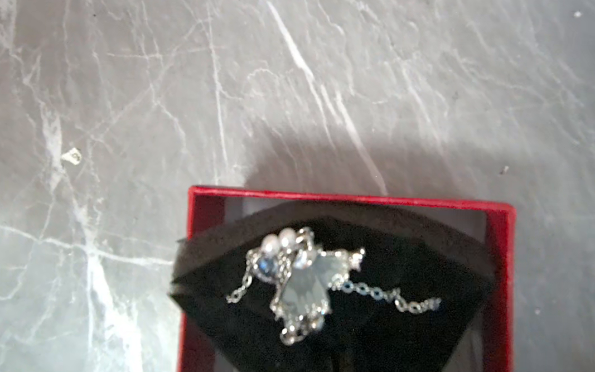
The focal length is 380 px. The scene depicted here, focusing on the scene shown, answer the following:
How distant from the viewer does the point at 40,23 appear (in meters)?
0.15

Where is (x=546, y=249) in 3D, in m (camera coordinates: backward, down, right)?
(-0.110, 0.018, 0.077)

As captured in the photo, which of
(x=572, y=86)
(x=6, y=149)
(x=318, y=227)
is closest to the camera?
(x=318, y=227)

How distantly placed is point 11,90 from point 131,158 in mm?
59

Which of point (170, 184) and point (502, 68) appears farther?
point (170, 184)

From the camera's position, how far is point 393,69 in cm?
12.1

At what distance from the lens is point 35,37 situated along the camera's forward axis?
155mm

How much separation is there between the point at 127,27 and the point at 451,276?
14.0 centimetres

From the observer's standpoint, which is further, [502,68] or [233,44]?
[233,44]

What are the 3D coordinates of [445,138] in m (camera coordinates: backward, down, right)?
(-0.117, -0.015, 0.049)

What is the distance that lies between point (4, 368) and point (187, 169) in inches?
3.75

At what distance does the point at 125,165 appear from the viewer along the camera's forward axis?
14.5cm

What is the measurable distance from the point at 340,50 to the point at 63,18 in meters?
0.11

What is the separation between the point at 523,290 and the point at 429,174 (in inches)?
1.70

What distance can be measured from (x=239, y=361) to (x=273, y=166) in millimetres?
58

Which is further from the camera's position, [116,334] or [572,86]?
[116,334]

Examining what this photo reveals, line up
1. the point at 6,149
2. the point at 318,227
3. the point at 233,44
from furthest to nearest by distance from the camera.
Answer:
the point at 6,149
the point at 233,44
the point at 318,227

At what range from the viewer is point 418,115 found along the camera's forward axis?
0.391ft

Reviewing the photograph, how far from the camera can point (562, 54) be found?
10.8 centimetres

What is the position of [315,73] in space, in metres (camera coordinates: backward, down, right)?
(-0.128, -0.037, 0.007)

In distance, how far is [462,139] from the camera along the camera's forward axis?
0.12m

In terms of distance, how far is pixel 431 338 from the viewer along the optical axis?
8.7cm

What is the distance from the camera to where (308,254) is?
0.08 meters
